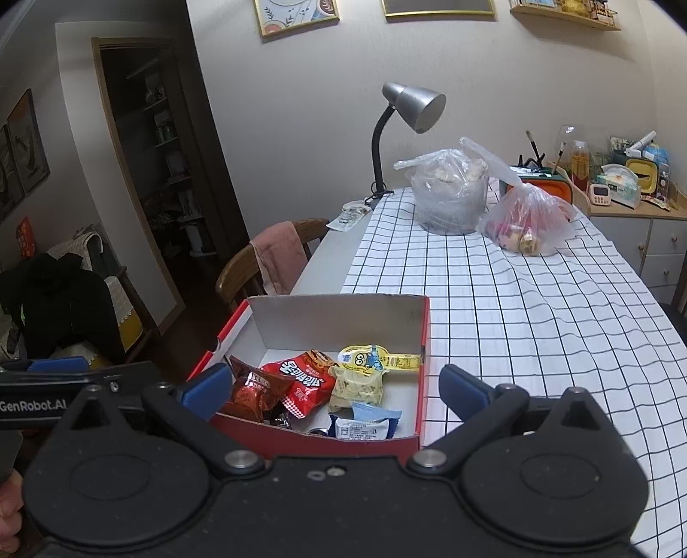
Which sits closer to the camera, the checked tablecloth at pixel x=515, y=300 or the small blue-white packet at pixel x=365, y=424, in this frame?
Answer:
The small blue-white packet
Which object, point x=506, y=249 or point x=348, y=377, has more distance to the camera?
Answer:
Point x=506, y=249
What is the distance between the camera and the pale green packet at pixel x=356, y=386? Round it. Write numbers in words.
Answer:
Fifteen inches
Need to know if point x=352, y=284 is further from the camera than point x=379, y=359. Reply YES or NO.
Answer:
YES
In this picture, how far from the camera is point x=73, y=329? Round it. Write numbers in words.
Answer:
Forty-six inches
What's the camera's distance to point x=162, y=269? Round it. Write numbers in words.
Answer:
Eighty inches
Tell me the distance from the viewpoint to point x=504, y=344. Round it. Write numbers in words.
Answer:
Seventeen inches
